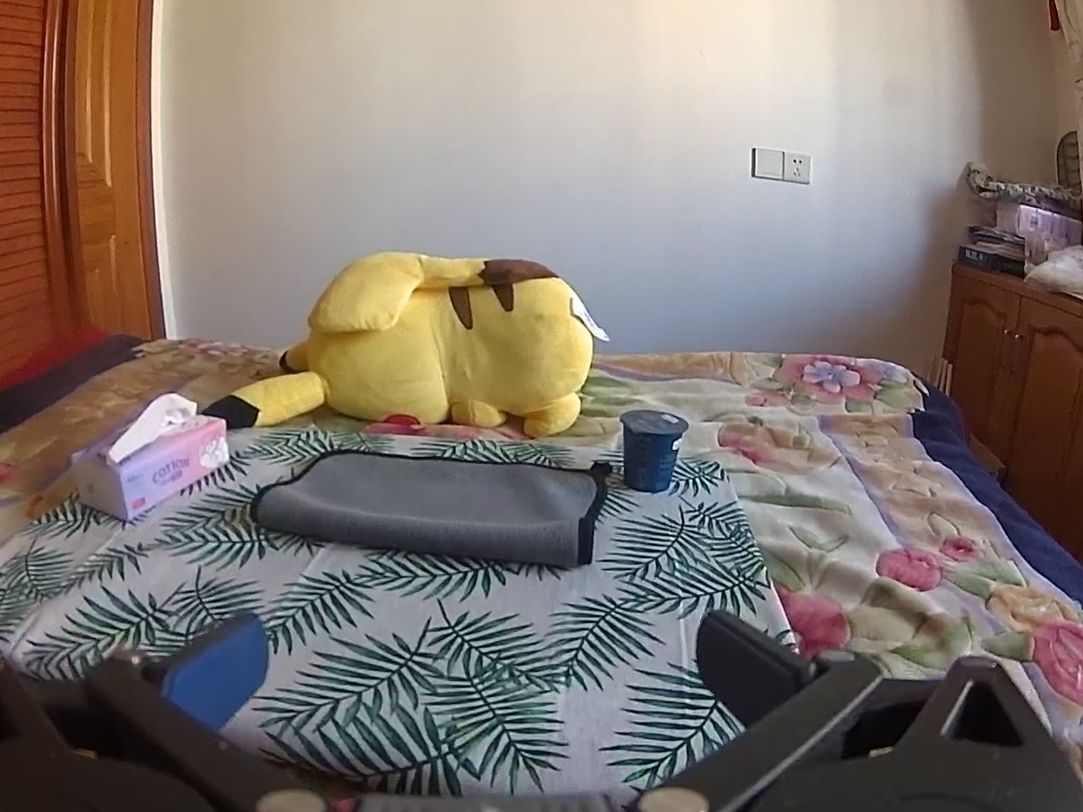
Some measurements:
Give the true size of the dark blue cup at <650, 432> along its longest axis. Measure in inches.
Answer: Around 3 in.
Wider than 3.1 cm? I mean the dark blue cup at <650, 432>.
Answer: Yes.
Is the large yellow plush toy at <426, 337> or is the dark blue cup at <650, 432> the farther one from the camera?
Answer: The large yellow plush toy.
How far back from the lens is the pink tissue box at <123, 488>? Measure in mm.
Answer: Around 524 mm.
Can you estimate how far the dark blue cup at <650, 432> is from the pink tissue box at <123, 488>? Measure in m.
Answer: Around 0.49 m.
